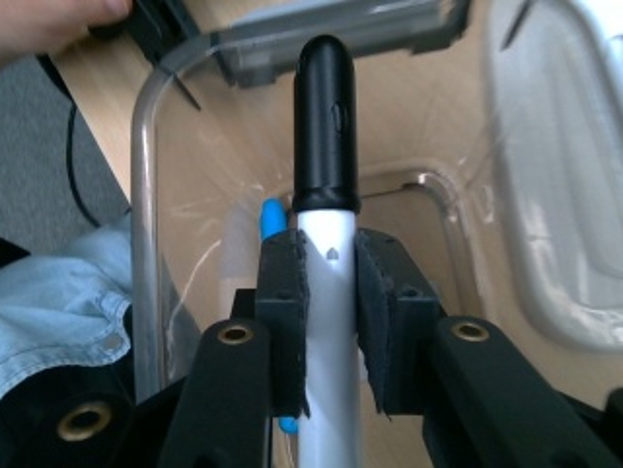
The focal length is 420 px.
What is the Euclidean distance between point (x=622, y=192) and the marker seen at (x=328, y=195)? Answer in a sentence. Measured in 3D, the distance from point (x=622, y=192) to the marker seen at (x=328, y=195) is 94mm.
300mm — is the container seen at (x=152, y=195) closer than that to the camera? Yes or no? Yes
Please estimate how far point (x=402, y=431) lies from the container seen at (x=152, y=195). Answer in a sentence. In the real scene, point (x=402, y=431) and the container seen at (x=152, y=195) are separated by 188mm, point to point.
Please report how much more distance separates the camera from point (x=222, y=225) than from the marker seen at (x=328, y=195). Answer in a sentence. Taking the marker seen at (x=328, y=195) as the reference, point (x=222, y=225) is farther away by 170mm.
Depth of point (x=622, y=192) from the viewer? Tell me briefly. Point (x=622, y=192) has a depth from the camera of 133mm.
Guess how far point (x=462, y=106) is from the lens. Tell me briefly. From the viewpoint of this photo, point (x=462, y=106) is 275mm away.
